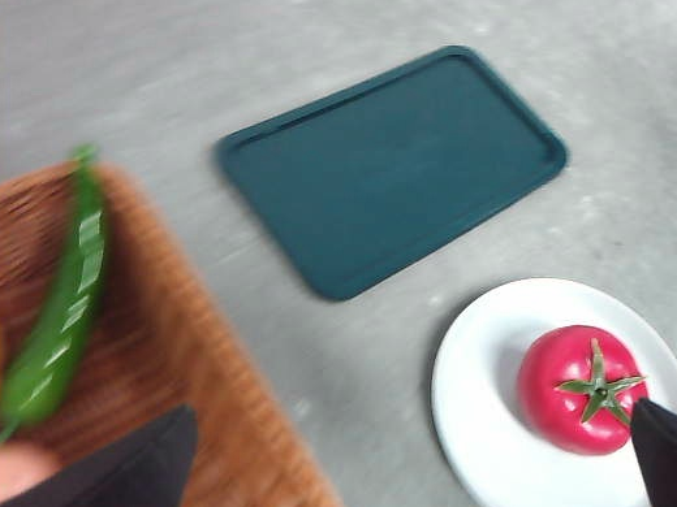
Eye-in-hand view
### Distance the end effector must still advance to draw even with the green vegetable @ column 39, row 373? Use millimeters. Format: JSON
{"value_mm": 179}

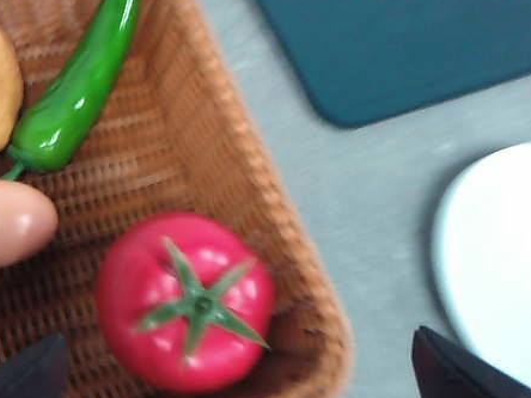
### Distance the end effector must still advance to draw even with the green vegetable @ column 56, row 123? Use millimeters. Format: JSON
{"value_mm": 185}

